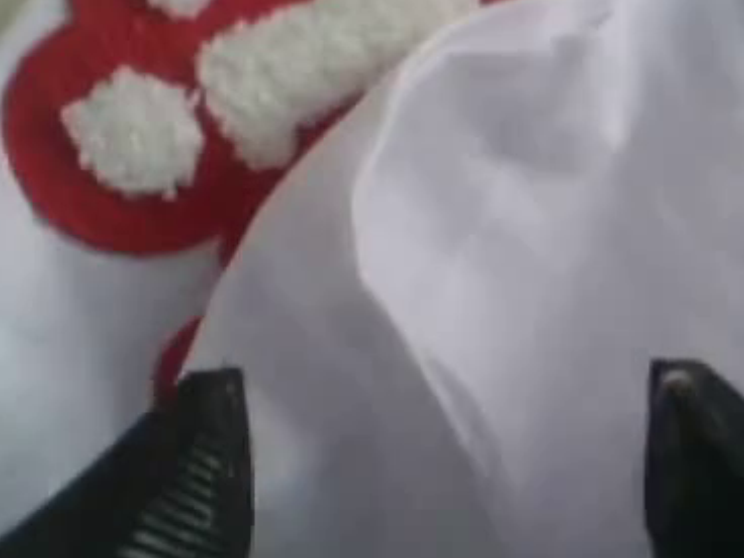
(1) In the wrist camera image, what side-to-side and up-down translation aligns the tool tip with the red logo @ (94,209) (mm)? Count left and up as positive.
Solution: [58, 8]
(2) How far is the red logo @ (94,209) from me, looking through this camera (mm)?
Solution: 166
